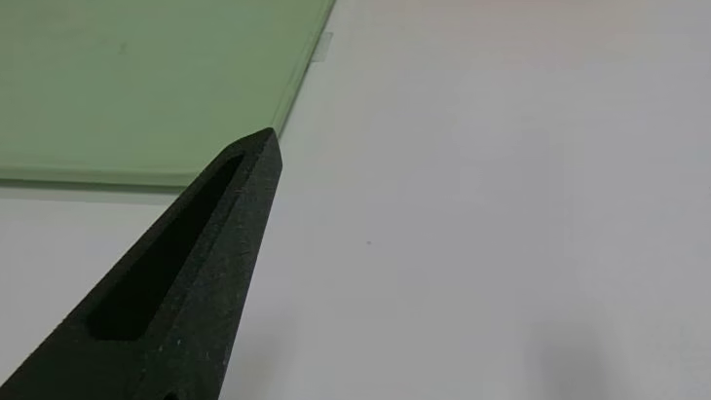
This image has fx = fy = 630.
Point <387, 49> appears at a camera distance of 33.8 cm.
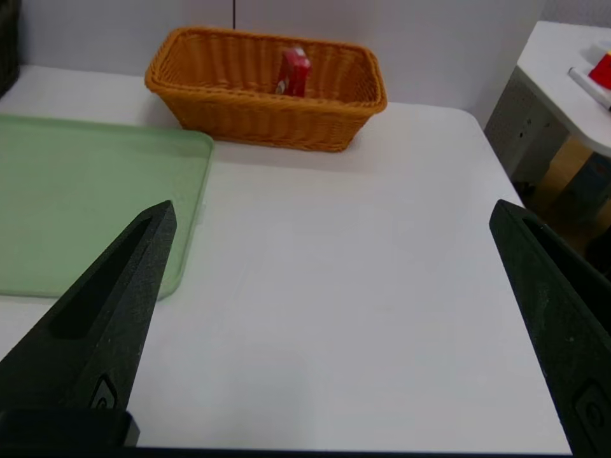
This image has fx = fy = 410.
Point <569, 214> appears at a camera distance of 170.6 cm.
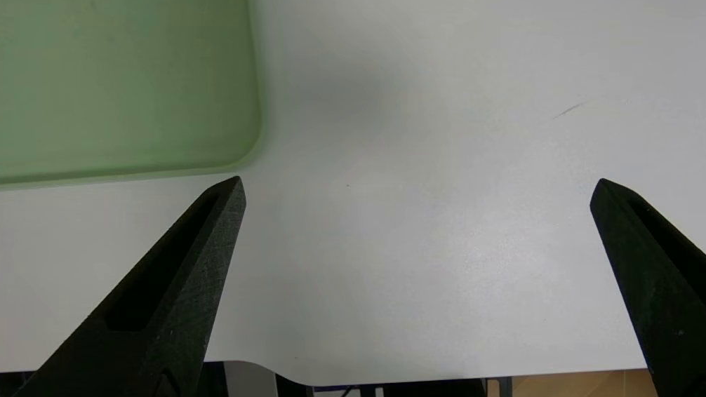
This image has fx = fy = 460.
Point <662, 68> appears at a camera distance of 28.5 cm.
